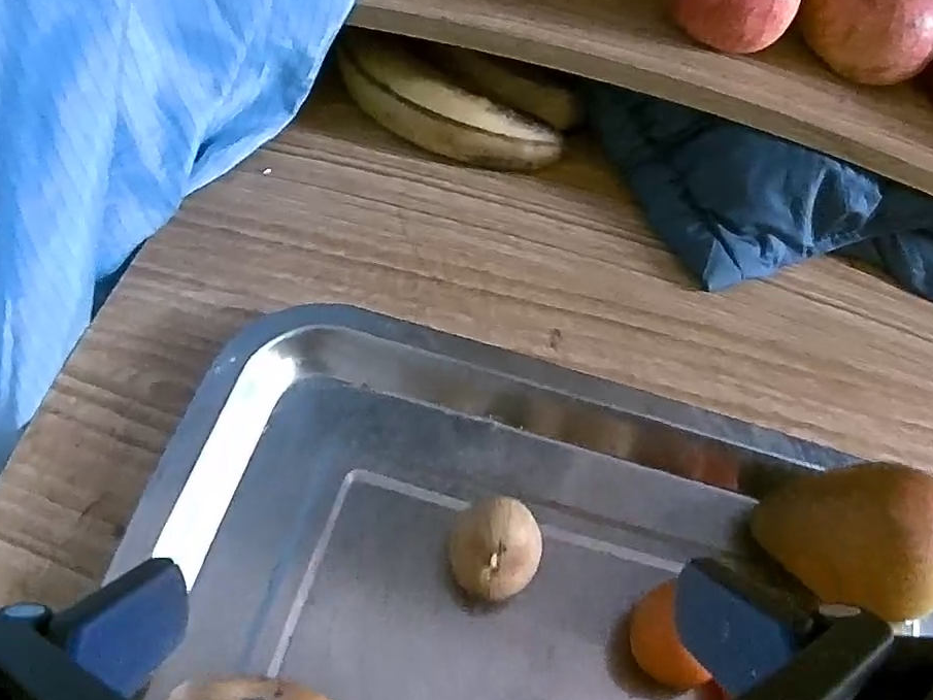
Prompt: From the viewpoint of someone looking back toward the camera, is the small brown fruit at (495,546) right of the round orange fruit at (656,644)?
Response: Yes.

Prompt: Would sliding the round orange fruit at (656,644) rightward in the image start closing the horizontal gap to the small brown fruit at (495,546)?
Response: No.

